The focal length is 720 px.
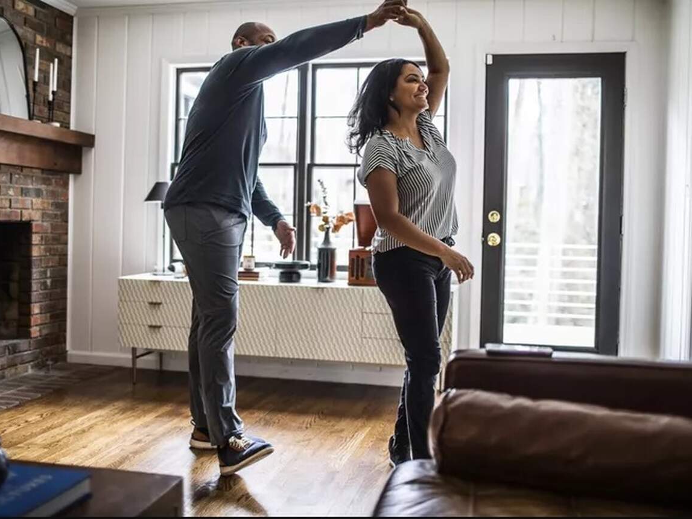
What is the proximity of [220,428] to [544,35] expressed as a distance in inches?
115

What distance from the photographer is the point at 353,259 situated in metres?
3.99

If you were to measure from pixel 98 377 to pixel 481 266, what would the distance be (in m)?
2.40

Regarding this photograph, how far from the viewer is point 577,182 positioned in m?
4.16

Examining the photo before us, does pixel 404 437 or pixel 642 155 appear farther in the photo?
pixel 642 155

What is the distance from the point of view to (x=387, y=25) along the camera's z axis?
4.33m

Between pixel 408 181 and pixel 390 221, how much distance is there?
0.63ft

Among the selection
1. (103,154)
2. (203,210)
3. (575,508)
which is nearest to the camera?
(575,508)

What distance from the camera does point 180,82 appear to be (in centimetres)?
471

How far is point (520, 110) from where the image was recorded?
4224 mm

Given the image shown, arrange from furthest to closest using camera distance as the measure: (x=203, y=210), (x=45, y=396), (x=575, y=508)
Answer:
1. (x=45, y=396)
2. (x=203, y=210)
3. (x=575, y=508)

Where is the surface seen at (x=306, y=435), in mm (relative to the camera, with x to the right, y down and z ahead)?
(-179, 788, 3228)

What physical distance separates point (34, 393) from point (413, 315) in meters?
2.53

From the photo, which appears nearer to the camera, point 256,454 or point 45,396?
point 256,454

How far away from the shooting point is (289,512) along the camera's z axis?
91.8 inches

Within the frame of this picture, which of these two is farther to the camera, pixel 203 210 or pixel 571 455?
pixel 203 210

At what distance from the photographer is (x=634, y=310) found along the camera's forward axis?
407 centimetres

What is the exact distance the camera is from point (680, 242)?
3.67 m

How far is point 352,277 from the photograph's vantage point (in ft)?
13.1

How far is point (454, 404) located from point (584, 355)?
0.37 m

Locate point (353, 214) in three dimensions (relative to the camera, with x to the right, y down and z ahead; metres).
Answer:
(0.05, -0.26, 4.16)

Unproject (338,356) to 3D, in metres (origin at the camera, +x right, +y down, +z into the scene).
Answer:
(-0.04, 0.53, 3.92)

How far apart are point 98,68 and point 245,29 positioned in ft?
8.08
